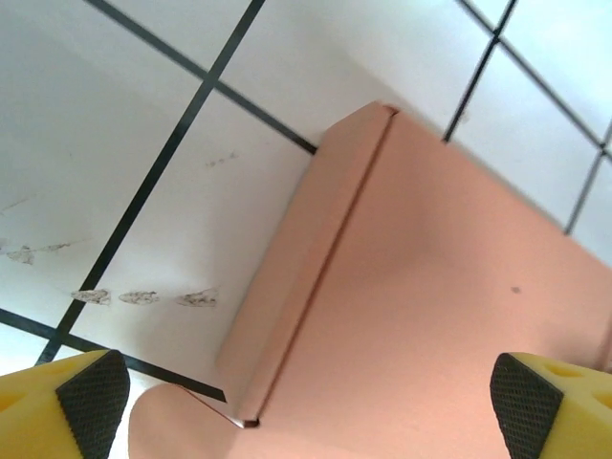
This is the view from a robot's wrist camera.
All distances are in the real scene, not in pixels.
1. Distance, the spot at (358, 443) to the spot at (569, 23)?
23.2 centimeters
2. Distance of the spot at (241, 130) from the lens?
13.9 centimeters
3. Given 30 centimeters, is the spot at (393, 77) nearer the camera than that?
Yes
